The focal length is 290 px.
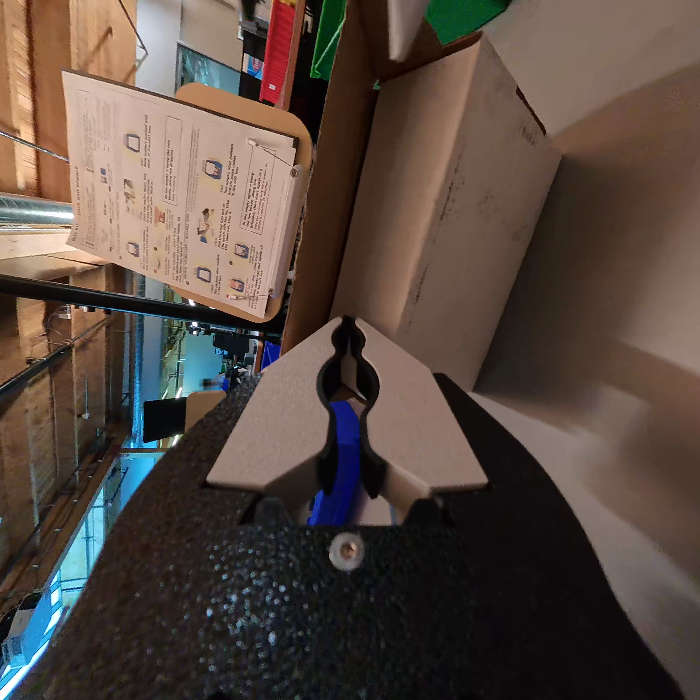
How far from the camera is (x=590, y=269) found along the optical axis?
0.496 feet

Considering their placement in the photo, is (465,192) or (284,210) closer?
(465,192)

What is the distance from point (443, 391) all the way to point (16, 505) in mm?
6672

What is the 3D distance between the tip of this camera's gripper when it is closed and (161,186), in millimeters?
549

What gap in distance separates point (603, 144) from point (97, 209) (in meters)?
0.751

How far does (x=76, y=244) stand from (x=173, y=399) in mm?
1441

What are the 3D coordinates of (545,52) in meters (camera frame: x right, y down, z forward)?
(0.127, -0.193, 0.190)

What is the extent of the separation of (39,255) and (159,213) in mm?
4209

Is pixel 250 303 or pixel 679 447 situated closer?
pixel 679 447

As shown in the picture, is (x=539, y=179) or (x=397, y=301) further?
(x=539, y=179)

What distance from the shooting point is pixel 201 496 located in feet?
0.204

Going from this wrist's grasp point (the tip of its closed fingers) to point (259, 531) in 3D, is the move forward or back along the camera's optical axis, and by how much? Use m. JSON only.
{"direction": "back", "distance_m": 0.100}

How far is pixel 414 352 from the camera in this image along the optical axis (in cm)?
14.5

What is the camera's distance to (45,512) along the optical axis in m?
4.938

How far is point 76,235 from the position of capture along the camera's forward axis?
1.932ft

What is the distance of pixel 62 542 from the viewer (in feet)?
15.809

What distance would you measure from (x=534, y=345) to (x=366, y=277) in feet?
0.364

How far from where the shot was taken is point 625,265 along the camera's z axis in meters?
0.138

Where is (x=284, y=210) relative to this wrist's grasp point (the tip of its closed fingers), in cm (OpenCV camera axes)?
(-10.7, -21.2, 32.3)

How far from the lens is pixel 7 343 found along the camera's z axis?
3553 mm

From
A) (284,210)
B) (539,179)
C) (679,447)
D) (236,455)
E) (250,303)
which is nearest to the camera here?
(236,455)

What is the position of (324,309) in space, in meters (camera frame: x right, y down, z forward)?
(-0.014, -0.021, 0.154)

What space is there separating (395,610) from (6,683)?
22.922 feet

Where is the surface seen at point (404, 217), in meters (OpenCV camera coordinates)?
(0.023, -0.057, 0.126)

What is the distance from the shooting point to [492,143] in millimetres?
125

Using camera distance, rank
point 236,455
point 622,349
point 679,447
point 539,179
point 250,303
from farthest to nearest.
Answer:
point 250,303, point 539,179, point 622,349, point 679,447, point 236,455

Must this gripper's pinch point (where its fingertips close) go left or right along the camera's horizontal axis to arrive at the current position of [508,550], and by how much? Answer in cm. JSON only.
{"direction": "right", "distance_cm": 2.9}
